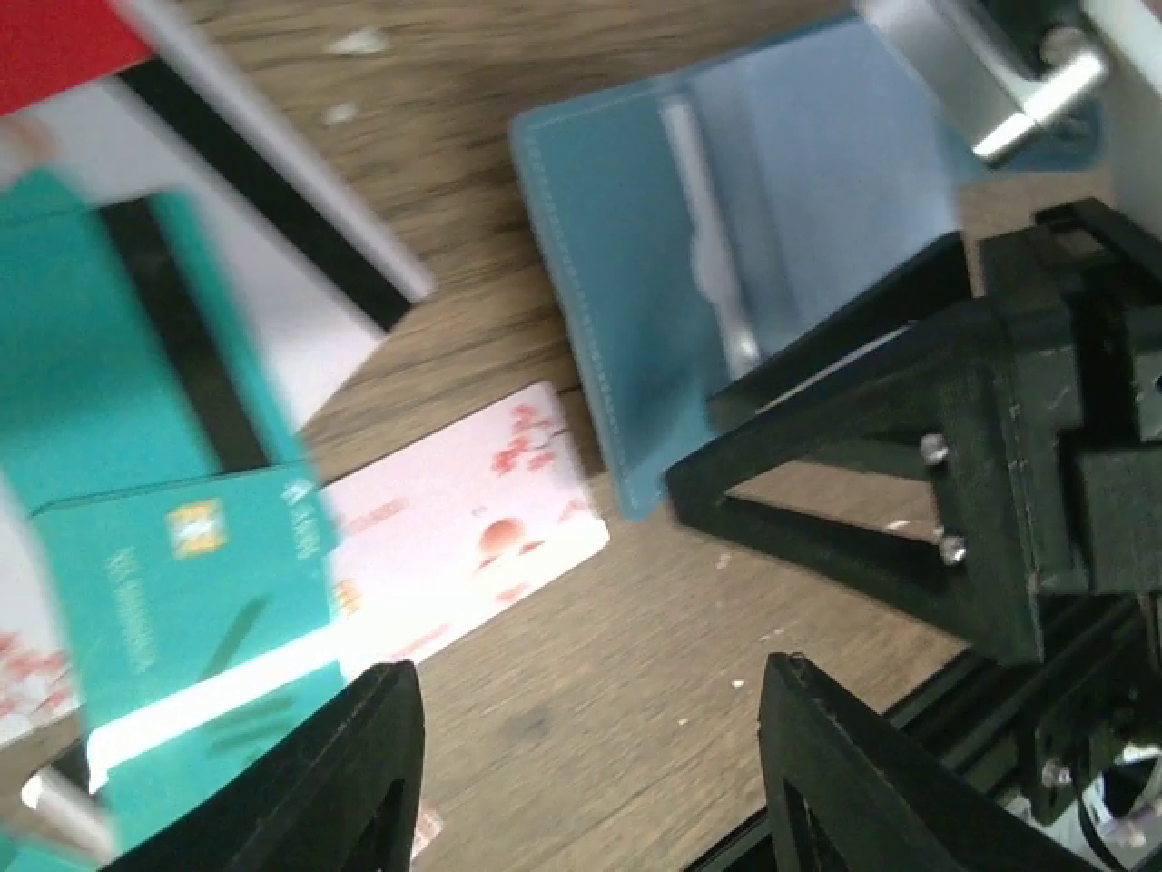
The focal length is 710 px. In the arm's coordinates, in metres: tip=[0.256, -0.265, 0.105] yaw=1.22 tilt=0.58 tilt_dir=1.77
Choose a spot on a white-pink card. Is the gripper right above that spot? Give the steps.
White-pink card: pixel (474, 516)
Where the gripper would land: (404, 531)
Offset right in the image ≈ 0.019 m
Offset up in the image ≈ 0.001 m
Image right, in the arm's axes = (cos(yaw), sin(yaw)) = (cos(1.22), sin(1.22)) = (0.344, 0.939)
Image up, in the arm's axes = (-sin(yaw), cos(yaw)) = (-0.939, 0.344)
Move = offset right × image right + offset up × image up = 0.019 × (0.344, 0.939) + 0.001 × (-0.939, 0.344) = (0.006, 0.018) m
New position = tip + move = (0.256, -0.265) + (0.006, 0.018) = (0.262, -0.247) m
Distance to move = √(0.006² + 0.018²) = 0.019 m
Lined up (within 0.02 m)? 0.019 < 0.02, so yes
